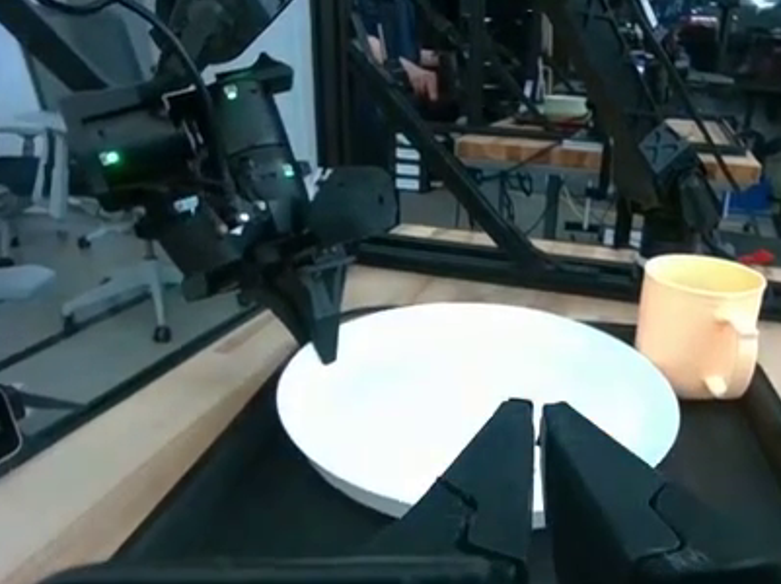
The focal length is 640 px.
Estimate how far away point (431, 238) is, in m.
0.770
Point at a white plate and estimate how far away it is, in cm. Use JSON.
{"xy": [382, 411], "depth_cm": 43.3}
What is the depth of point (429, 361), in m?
0.490
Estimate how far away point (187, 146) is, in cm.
39.9
